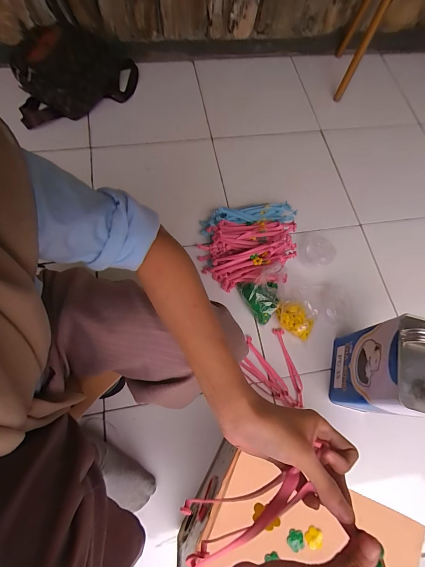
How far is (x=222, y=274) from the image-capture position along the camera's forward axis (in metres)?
0.724

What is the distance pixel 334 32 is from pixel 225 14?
417 mm

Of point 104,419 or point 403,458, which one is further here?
point 403,458

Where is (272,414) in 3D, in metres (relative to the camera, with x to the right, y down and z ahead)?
(0.052, 0.113, 0.235)

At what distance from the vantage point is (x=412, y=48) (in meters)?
1.170

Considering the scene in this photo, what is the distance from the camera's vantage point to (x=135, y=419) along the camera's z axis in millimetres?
623

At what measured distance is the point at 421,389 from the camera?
482 mm

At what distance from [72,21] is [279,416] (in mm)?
1217

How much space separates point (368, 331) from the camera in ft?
1.956

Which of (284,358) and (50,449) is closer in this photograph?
(50,449)

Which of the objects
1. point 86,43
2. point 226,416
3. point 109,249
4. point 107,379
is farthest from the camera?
point 86,43

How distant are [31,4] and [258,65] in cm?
72.7

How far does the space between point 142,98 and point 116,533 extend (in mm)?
1218

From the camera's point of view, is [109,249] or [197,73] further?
[197,73]

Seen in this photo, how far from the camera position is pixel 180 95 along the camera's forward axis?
3.264 feet

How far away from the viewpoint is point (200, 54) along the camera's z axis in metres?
1.010

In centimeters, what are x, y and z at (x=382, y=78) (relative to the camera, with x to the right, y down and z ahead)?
(63.6, -76.4, 108.7)

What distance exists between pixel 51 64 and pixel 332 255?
3.168 ft

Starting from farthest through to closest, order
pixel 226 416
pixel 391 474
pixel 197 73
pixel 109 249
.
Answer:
pixel 197 73, pixel 391 474, pixel 109 249, pixel 226 416

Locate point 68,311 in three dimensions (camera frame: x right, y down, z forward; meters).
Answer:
(-0.198, 0.039, 0.373)

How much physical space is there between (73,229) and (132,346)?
15.5 cm

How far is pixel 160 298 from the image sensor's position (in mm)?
286

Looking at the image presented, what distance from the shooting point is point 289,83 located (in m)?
1.021
